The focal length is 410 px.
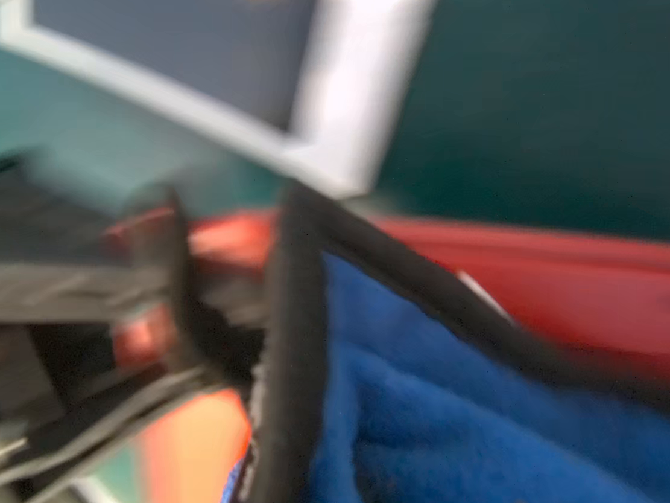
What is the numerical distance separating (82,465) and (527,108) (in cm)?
15.0

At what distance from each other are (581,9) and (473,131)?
41 millimetres

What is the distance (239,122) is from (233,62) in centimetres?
2.4

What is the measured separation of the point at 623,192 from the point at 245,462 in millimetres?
121

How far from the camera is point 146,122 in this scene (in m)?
0.196

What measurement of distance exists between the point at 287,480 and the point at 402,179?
109 mm

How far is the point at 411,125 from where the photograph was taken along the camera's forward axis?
0.471ft

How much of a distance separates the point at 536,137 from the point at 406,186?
0.140 feet

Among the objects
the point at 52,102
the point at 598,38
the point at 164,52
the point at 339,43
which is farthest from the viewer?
the point at 52,102

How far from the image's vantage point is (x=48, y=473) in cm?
9.1

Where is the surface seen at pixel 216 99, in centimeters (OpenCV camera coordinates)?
(-5.4, -6.5, 17.3)

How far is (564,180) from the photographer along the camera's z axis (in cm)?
13.0

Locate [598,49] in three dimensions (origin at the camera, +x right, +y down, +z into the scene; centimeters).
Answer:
(7.3, -5.4, 11.8)

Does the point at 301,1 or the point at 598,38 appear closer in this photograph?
the point at 598,38

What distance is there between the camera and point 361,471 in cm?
7.5

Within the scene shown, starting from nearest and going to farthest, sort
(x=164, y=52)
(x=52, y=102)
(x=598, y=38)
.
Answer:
(x=598, y=38), (x=164, y=52), (x=52, y=102)

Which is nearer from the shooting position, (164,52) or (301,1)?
(301,1)

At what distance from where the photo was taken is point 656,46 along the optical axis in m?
0.113

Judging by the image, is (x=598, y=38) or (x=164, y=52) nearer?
(x=598, y=38)

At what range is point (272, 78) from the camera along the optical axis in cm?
15.9

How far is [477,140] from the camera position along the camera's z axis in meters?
0.137

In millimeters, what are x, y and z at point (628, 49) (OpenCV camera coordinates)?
(79, -52, 115)

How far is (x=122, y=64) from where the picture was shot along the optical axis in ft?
0.631
